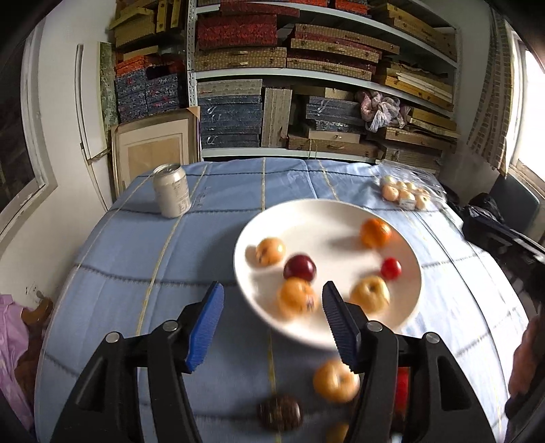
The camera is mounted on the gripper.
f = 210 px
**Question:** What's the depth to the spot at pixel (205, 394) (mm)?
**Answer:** 153 mm

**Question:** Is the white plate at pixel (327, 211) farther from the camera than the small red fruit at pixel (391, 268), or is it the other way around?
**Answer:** The white plate

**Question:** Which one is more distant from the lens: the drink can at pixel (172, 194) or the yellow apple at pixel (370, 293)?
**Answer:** The drink can

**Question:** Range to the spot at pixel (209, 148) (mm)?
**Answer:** 1251 mm

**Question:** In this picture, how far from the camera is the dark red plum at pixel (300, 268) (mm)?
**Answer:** 233 mm

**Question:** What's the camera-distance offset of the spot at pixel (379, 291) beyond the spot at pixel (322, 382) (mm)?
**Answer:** 53 mm

